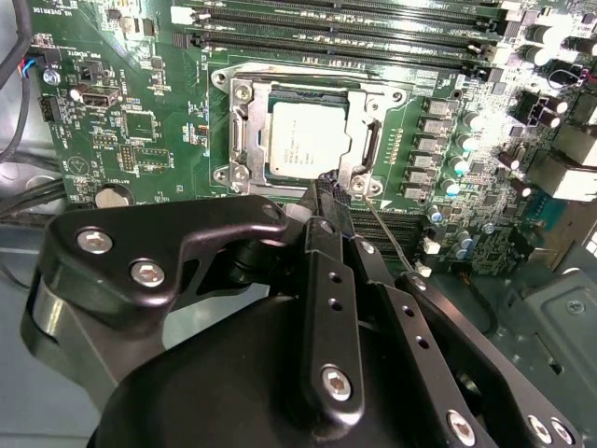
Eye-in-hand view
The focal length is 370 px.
The camera is separated from the cover at column 255, row 132 by 0.200 m.
The breadth of the cpu at column 308, row 139 is about 0.044 m.
Looking through the camera, the board at column 139, row 121 is about 0.204 m away.
The distance between the camera and the cpu at column 308, row 139 comes out to 0.202 m.
